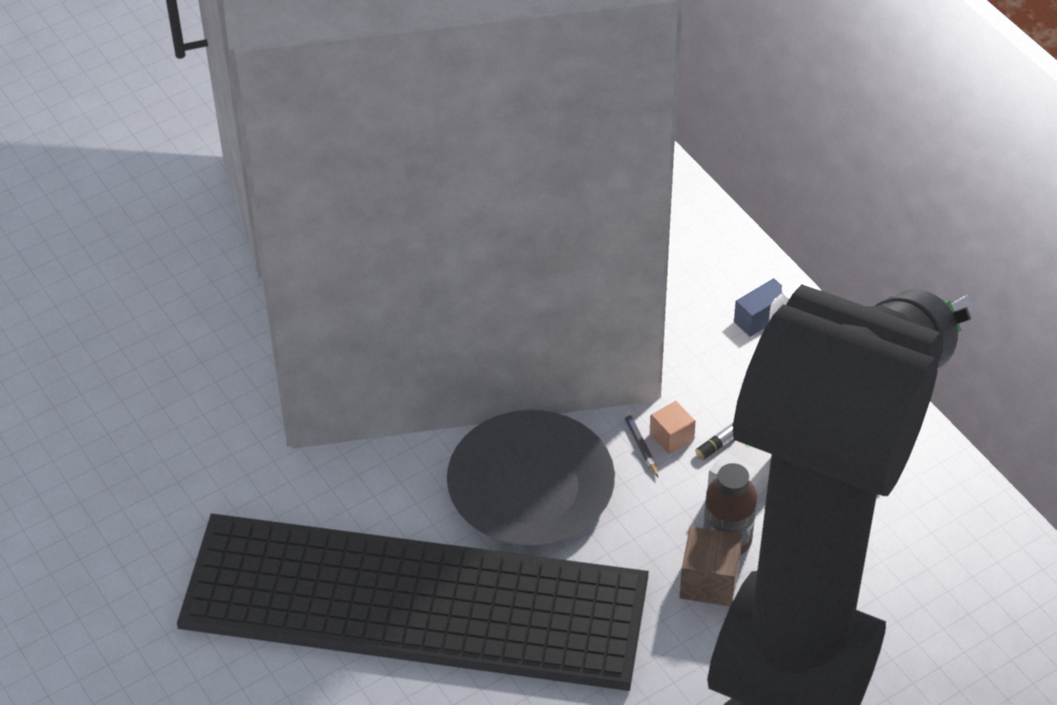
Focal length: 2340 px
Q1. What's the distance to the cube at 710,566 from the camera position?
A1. around 2.21 m

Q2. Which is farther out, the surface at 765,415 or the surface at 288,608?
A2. the surface at 288,608

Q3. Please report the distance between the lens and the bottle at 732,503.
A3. around 2.22 m

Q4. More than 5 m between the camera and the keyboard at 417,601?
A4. no

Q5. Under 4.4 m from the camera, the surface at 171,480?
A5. yes

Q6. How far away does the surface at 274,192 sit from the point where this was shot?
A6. around 2.08 m

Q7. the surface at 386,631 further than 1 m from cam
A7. yes

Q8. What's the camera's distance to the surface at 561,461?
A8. around 2.35 m

